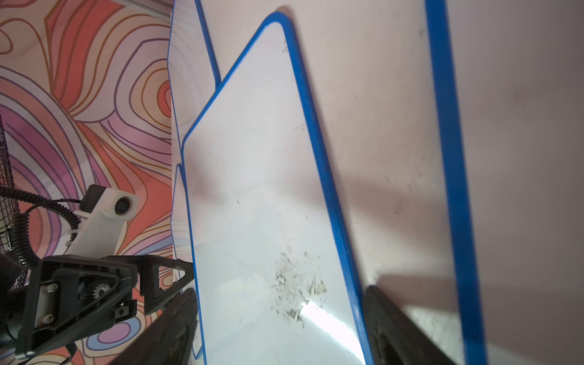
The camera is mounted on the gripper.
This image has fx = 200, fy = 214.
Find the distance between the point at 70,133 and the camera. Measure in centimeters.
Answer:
45 cm
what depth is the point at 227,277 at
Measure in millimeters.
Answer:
248 mm
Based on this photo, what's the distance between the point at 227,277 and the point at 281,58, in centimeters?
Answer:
23 cm
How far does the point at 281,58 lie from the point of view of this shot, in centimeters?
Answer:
15 cm
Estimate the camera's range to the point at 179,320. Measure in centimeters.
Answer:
7 cm
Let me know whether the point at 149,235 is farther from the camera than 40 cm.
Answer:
Yes
